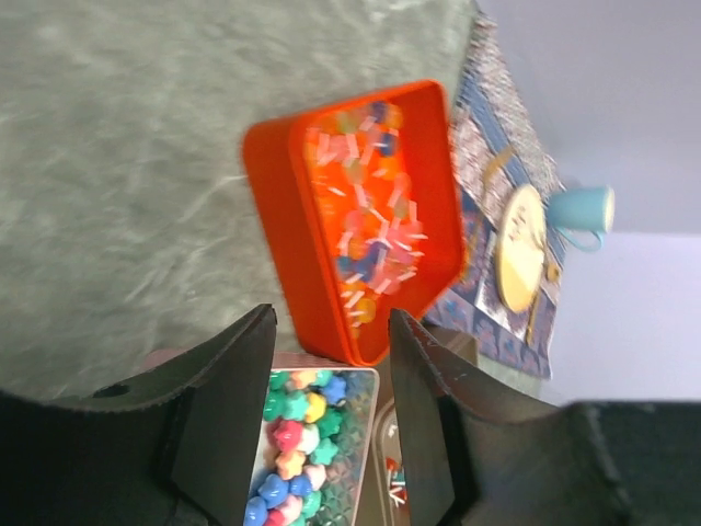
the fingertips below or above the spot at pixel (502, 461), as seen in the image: above
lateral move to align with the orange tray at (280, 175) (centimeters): left by 3.7
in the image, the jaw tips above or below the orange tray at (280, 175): below
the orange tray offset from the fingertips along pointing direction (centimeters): 12.4
